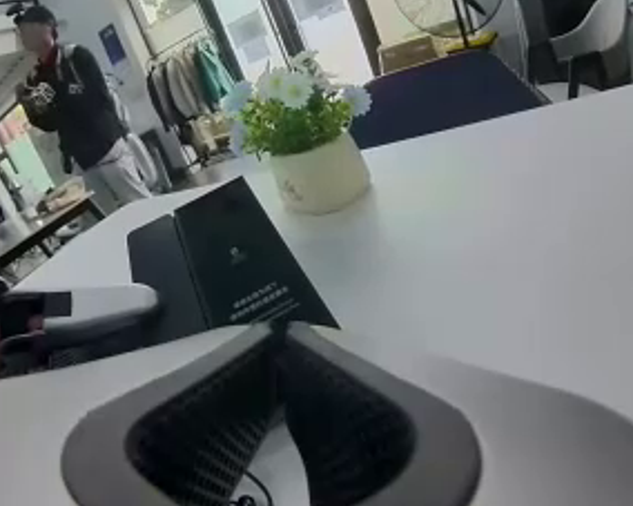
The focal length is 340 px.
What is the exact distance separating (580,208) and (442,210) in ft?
0.41

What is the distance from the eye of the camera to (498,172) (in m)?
0.34

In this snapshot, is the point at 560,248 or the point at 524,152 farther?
the point at 524,152

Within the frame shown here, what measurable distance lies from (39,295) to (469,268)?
302 millimetres

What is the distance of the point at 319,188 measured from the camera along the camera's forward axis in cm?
38.2

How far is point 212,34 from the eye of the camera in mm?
2989

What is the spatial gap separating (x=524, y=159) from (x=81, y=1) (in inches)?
190.55

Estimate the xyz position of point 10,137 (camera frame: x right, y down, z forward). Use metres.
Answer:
(-4.901, -1.569, 3.930)

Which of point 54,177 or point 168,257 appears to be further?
point 54,177

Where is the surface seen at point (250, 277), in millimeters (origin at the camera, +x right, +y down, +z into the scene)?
(-43, 17, 226)

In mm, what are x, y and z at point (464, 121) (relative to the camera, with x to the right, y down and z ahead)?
(272, -224, 552)

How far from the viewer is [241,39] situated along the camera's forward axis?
119.82 inches

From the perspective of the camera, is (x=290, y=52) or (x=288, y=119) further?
(x=290, y=52)

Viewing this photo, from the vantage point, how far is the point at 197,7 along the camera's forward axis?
2852 millimetres

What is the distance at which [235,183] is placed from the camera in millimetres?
281

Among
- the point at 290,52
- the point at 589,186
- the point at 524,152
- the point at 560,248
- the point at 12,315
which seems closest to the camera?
the point at 12,315

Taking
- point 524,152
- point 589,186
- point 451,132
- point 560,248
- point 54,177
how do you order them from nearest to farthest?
point 560,248, point 589,186, point 524,152, point 451,132, point 54,177

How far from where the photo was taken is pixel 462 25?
1.88m

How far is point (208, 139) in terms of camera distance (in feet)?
13.29

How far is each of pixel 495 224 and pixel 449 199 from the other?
0.217ft

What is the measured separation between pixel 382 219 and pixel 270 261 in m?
0.16

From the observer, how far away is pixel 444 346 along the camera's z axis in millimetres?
212

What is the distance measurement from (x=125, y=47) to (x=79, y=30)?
0.86 m
